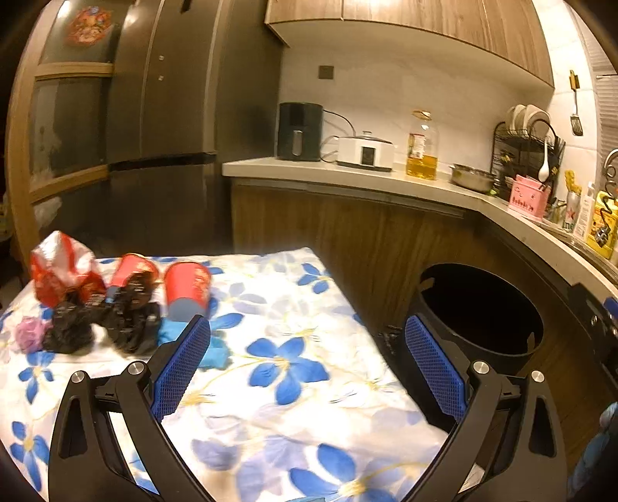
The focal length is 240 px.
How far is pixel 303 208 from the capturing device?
0.860 meters

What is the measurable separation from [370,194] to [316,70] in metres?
0.905

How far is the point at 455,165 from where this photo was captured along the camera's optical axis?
98.1 centimetres

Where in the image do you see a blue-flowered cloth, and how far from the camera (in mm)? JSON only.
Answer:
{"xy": [294, 332], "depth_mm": 310}

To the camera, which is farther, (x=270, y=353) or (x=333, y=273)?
(x=333, y=273)

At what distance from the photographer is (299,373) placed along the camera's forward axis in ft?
0.795

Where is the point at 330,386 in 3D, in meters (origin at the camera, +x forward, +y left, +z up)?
(0.228, -0.025, -0.145)

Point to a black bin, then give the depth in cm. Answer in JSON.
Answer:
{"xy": [481, 313], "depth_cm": 34.9}

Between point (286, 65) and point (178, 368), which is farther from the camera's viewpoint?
point (286, 65)

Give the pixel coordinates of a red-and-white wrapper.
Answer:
(62,267)

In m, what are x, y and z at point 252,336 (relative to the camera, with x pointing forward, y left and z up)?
(0.285, 0.070, -0.106)

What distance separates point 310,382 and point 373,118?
4.254 feet

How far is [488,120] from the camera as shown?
0.929 metres

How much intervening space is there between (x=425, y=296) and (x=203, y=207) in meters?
0.764

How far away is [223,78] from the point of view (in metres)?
0.672

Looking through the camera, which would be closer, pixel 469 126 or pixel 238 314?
pixel 238 314

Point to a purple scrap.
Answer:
(29, 334)

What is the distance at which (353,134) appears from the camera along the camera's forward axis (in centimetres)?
117.5

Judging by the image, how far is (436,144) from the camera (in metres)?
0.933

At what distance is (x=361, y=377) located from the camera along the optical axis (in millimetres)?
246

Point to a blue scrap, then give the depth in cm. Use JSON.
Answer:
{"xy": [214, 353], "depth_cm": 22.2}

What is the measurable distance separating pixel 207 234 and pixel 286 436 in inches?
31.76
